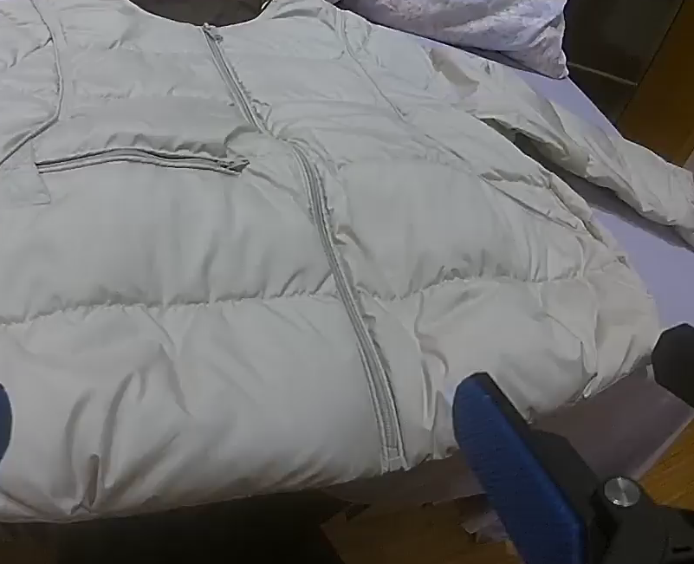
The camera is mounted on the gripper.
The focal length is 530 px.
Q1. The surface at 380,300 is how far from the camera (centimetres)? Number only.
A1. 30.8

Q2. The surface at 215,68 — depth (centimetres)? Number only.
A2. 43.4

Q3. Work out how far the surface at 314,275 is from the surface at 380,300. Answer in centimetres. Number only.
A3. 4.5

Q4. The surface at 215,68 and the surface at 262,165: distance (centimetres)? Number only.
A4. 17.4

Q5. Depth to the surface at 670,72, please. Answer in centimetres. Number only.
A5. 144.6

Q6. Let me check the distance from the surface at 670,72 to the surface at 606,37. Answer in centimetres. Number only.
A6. 32.0

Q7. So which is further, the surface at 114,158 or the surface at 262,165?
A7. surface at 262,165

